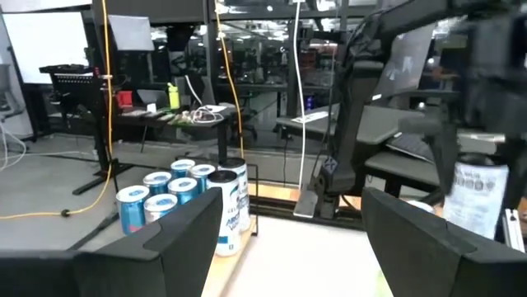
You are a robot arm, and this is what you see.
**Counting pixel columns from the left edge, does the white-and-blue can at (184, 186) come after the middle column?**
no

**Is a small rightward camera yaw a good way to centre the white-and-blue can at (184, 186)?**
no

